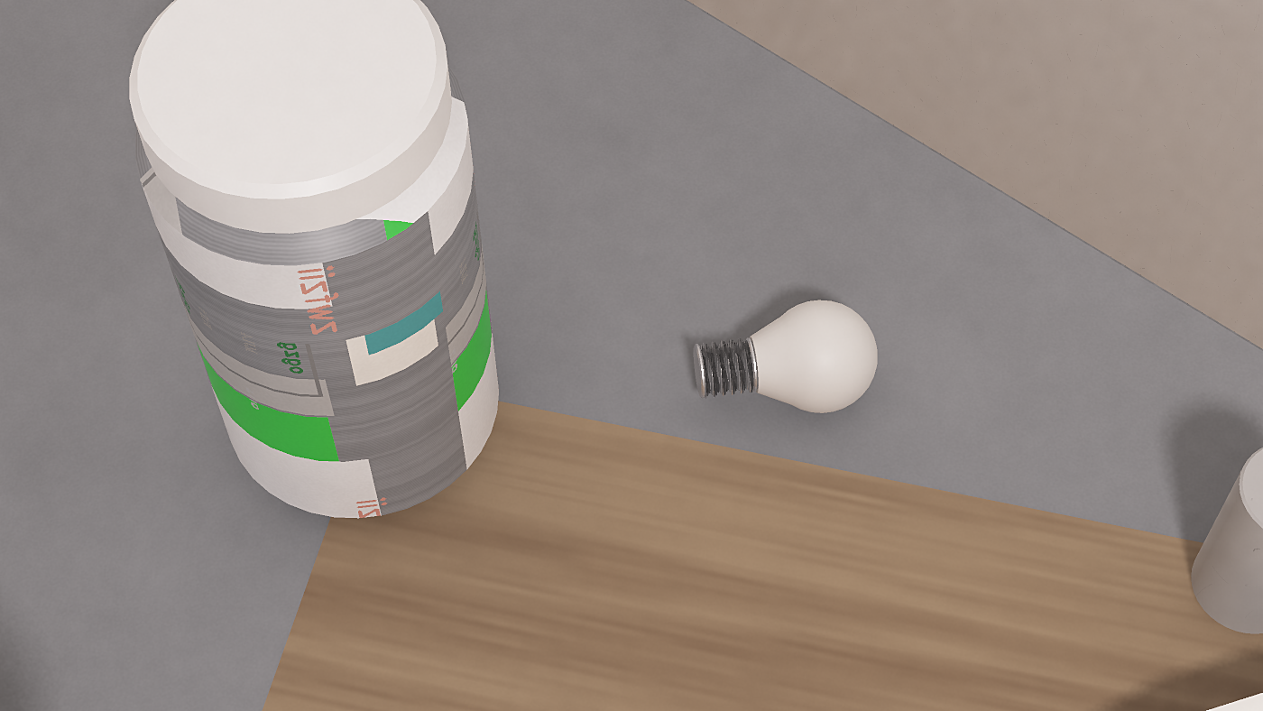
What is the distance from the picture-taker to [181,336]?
51.6cm

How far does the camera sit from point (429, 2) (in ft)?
1.89

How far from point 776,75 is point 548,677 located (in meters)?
0.19

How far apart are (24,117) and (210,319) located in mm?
166

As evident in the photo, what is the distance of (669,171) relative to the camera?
543 mm

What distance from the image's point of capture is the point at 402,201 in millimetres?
395

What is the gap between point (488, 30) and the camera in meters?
0.57

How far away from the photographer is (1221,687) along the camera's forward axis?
462mm

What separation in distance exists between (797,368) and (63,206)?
8.04 inches

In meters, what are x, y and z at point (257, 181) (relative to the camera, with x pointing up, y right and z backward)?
(0.033, -0.070, -0.377)

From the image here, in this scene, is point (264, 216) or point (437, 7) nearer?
point (264, 216)

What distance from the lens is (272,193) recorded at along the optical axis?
377 millimetres

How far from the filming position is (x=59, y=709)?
0.46 metres

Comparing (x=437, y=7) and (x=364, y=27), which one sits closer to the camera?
(x=364, y=27)

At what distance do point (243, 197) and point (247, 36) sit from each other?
0.125 ft

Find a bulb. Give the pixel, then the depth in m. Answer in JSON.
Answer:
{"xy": [796, 359], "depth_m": 0.483}

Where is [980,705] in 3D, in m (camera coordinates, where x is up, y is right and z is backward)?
(-0.080, 0.080, -0.460)

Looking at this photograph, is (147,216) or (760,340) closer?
(760,340)
